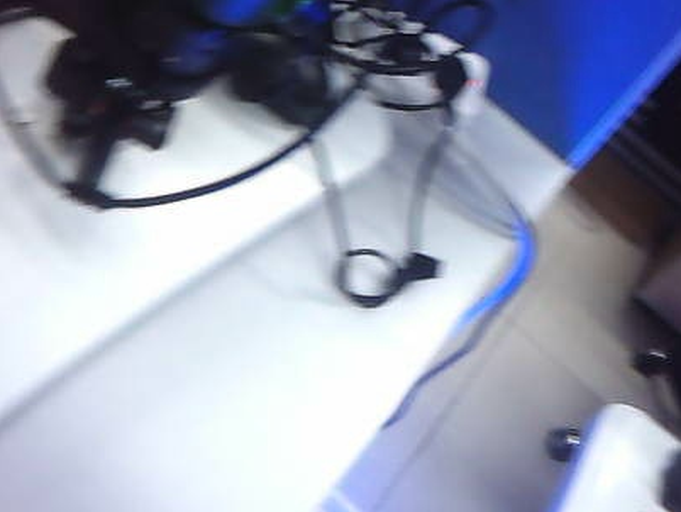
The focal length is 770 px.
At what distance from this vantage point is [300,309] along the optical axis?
50.2 centimetres

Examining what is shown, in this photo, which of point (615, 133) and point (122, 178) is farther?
point (615, 133)

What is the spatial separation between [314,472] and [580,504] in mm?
194

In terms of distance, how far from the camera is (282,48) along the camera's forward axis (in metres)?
0.503

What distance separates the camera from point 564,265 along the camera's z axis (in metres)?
1.778

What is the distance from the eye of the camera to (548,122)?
70.8 centimetres

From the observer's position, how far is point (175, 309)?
46.6cm

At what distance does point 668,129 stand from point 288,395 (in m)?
1.679

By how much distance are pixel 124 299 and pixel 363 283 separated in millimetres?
179

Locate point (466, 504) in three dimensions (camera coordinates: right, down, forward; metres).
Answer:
(0.219, 0.431, 1.328)

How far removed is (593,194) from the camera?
6.428 ft

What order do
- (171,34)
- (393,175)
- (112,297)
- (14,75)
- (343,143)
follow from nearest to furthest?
(171,34) → (112,297) → (14,75) → (343,143) → (393,175)

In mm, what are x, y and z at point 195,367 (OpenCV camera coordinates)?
(-82, 63, 451)

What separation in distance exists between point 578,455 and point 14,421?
0.369m

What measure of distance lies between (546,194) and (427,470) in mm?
783

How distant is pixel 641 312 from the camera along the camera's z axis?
5.869 ft

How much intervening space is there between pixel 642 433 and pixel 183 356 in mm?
342

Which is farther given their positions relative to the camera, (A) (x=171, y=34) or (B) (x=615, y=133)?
(B) (x=615, y=133)

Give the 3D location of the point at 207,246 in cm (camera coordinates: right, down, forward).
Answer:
(-7.3, -0.5, 43.6)

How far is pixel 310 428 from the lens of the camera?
0.458m

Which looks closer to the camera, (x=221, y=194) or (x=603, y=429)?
(x=221, y=194)

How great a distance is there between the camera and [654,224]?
195.6 centimetres

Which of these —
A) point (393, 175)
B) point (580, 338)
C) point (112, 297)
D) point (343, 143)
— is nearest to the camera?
point (112, 297)
